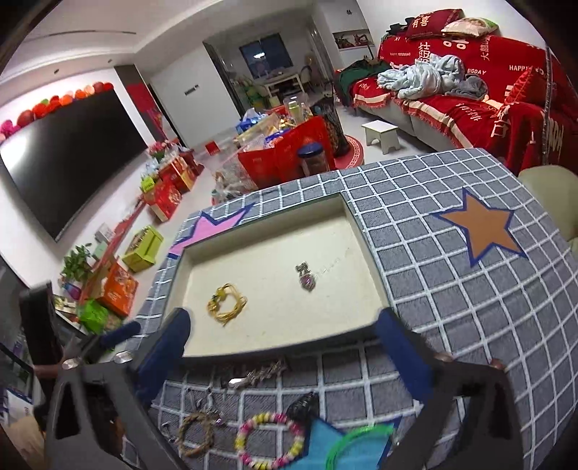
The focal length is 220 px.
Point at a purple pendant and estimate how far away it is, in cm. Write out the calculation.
Location: (307, 280)
Endpoints: (301, 263), (311, 290)
Span in pixels = √((311 - 301)² + (290 - 263)²) = 29 px
Physical span ≈ 3.6 cm
Distance = focal length · physical span / span in pixels = 220 · 3.6 / 29 = 27.3 cm
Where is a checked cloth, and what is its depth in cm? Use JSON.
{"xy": [452, 289], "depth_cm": 18.9}
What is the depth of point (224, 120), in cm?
402.1
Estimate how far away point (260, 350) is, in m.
0.197
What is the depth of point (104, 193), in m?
1.686
